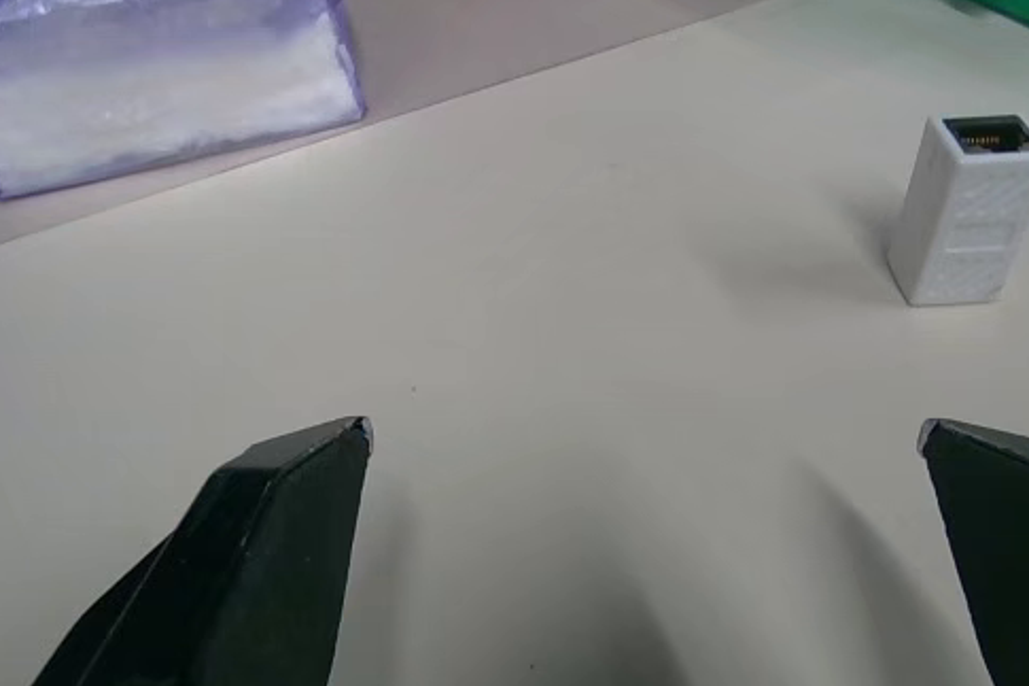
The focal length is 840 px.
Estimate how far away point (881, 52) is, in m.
0.246
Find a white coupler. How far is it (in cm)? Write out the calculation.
Pixel: (972, 211)
Endpoints: (940, 304), (999, 115)
Size in pixels = sqrt((999 - 940)**2 + (304 - 115)**2) = 198 px
Physical size ~ 3.7 cm
Depth = focal length * physical size / size in pixels = 840 * 3.7 / 198 = 15.7 cm
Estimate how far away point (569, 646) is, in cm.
12.1
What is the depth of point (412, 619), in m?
0.124
